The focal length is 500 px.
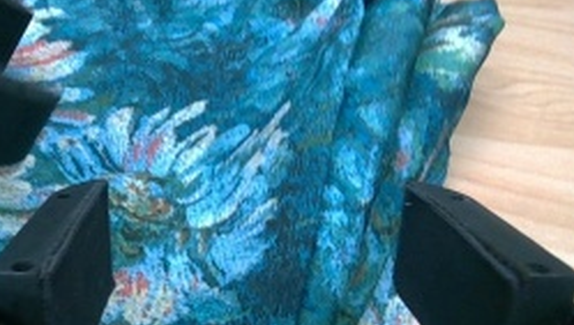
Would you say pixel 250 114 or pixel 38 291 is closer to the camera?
pixel 38 291

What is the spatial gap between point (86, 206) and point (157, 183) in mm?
87

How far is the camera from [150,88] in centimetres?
19.3

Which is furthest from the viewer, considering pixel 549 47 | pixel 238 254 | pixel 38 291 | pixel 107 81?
pixel 549 47

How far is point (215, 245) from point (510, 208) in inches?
4.09

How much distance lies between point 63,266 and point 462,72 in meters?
0.157

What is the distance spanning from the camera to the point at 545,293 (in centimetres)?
7.1

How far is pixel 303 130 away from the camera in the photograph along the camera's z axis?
0.154 metres

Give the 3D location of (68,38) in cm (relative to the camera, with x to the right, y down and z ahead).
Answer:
(-9.2, -5.2, 20.0)

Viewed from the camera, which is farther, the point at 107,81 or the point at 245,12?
the point at 245,12

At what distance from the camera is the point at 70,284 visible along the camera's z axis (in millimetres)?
66

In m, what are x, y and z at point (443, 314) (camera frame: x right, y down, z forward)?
(0.026, 0.026, 0.087)

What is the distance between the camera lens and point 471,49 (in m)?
0.190

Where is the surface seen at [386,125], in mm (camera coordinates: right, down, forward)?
(28, -11, 154)

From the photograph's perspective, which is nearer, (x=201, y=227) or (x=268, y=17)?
(x=201, y=227)

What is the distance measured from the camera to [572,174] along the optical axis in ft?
0.646

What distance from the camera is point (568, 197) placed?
0.620 ft

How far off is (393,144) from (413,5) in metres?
0.048

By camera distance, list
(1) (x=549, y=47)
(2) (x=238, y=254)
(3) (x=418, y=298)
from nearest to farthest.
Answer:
(3) (x=418, y=298) < (2) (x=238, y=254) < (1) (x=549, y=47)

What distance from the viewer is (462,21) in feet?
0.649

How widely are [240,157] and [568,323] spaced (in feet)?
0.352

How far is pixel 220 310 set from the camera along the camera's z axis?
0.132 meters

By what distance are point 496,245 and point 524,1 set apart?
236 mm
